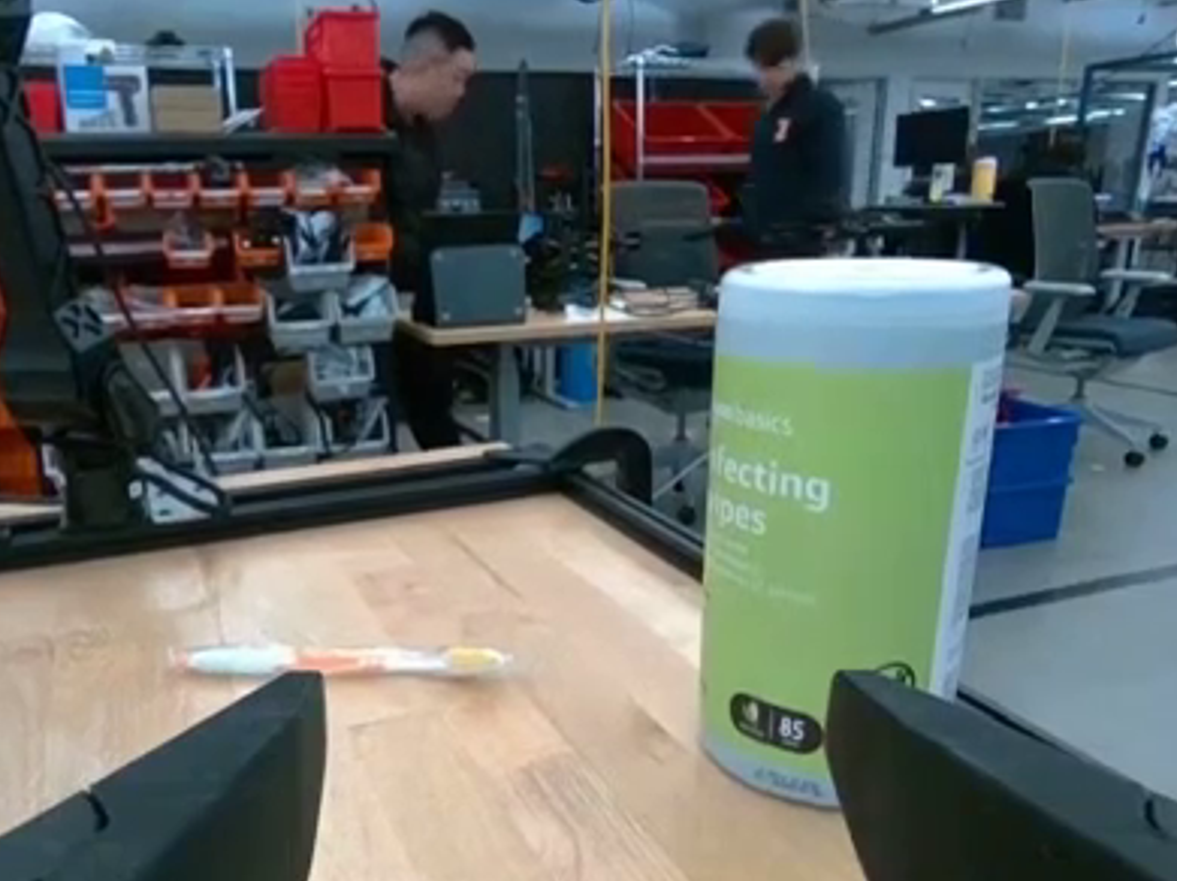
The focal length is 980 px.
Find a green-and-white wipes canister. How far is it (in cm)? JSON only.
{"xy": [861, 339], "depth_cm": 33.6}
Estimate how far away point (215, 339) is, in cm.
234.9
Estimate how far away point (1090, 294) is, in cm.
343.6
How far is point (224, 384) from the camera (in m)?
2.359
